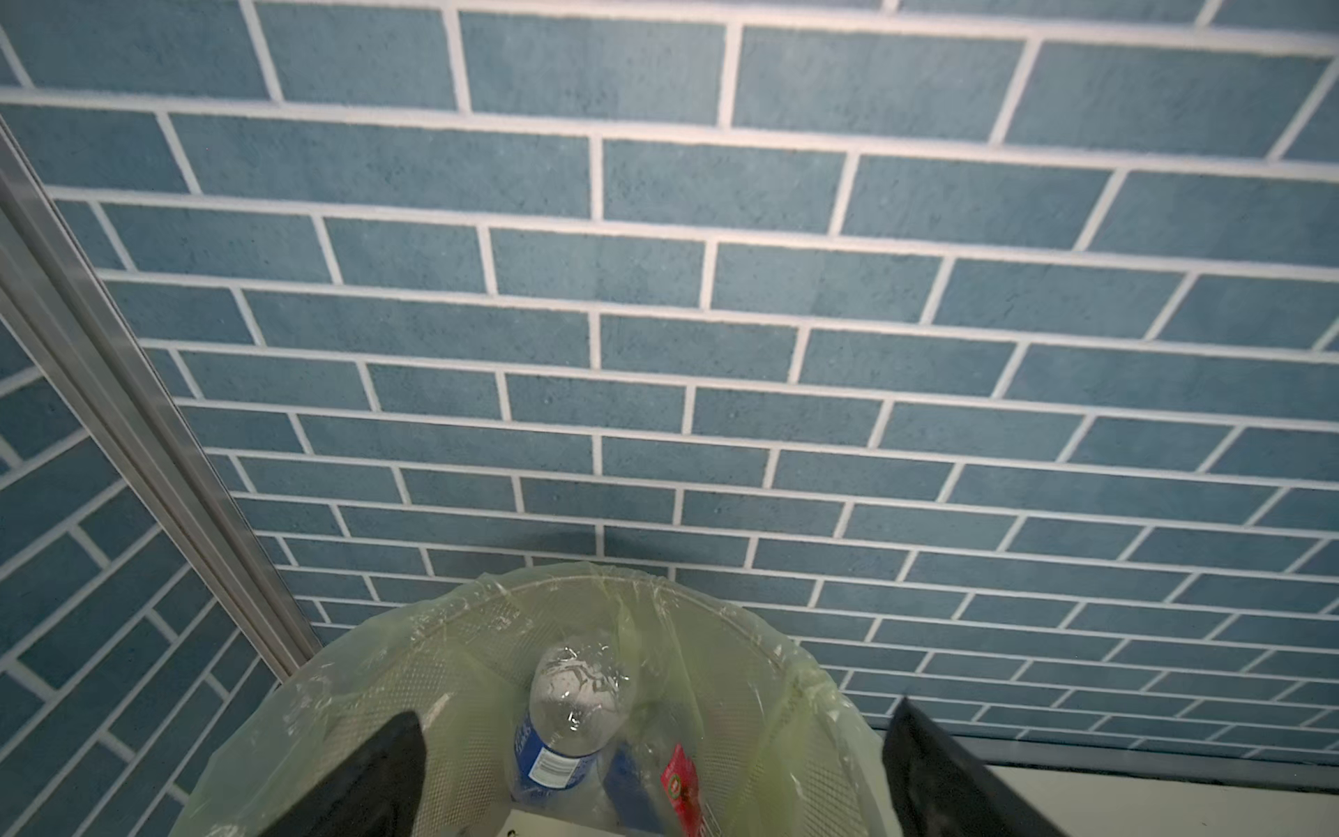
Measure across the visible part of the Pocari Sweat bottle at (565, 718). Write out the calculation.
Physical size ≈ 5.7 cm
Opposite edges: (529, 707), (615, 734)
Apparent size = √((615 − 529)² + (734 − 707)²) = 90 px
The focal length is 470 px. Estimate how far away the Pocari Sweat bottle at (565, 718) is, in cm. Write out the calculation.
Depth = focal length × physical size / apparent size = 470 × 5.7 / 90 = 29.8 cm
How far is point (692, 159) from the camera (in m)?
0.23
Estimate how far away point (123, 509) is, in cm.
33.4
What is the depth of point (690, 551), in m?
0.39
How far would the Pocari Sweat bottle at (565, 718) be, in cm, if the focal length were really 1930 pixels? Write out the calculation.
Depth = focal length × physical size / apparent size = 1930 × 5.7 / 90 = 122.2 cm
